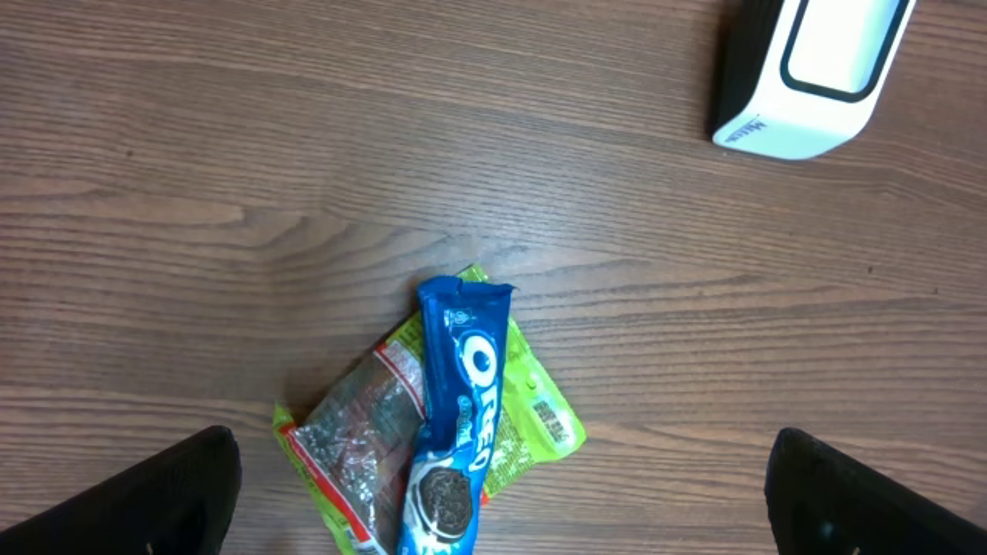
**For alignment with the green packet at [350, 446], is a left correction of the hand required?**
yep

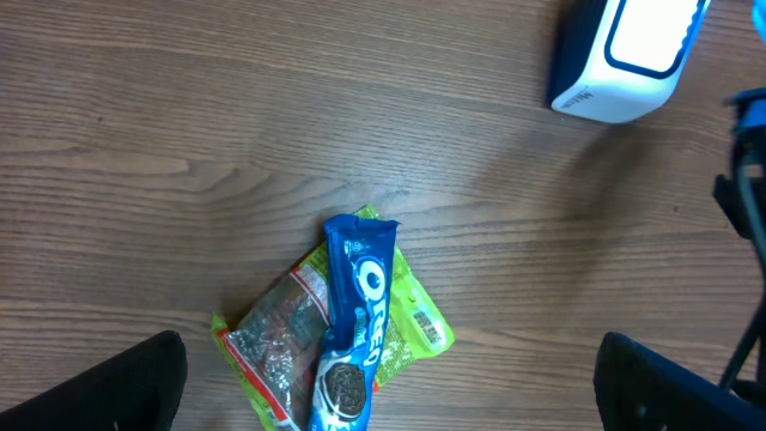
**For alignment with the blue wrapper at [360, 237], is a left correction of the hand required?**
yep

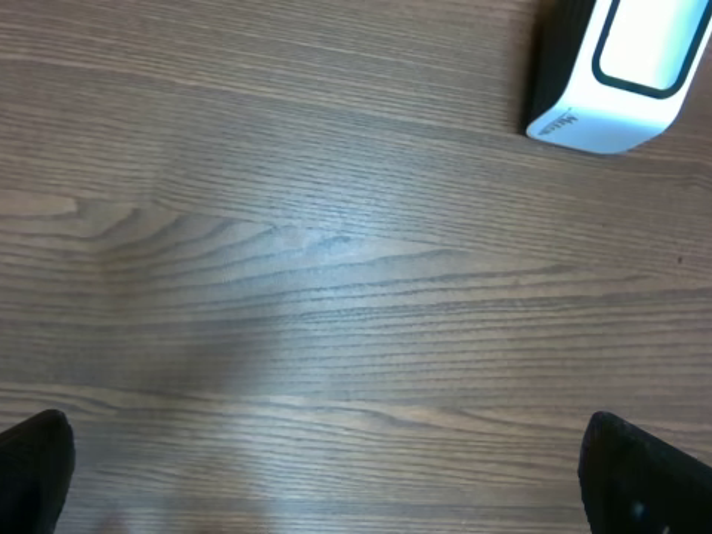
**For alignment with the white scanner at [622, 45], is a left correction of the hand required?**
nope

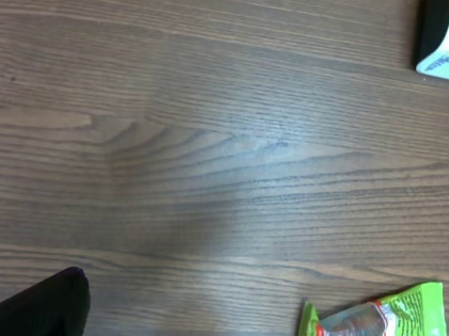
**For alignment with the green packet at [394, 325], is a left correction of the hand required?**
nope

